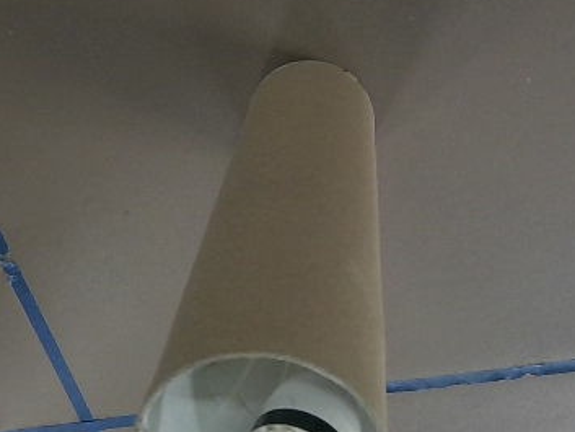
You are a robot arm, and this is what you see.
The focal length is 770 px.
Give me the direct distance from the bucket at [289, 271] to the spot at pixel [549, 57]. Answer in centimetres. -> Approximately 22.4 cm.
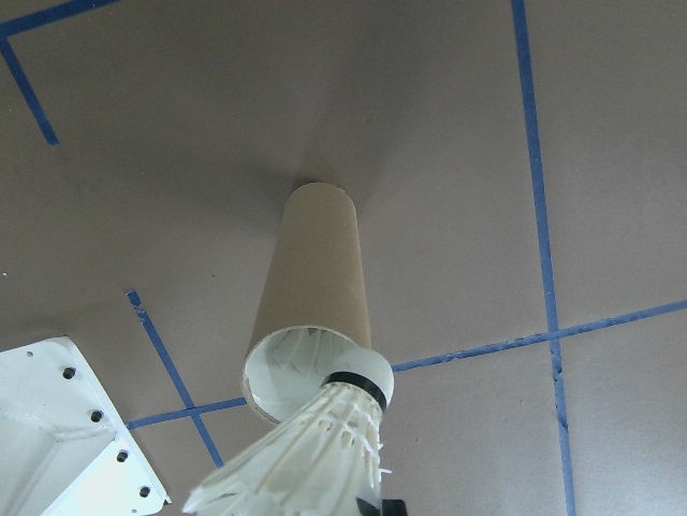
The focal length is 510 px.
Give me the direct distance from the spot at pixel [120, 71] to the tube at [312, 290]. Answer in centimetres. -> Approximately 27.3 cm.
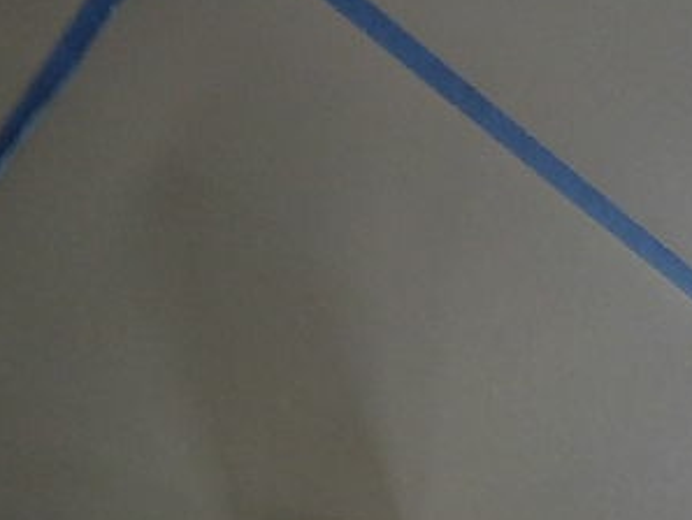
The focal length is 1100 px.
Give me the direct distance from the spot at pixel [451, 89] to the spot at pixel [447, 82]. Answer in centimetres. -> Approximately 0.3 cm.
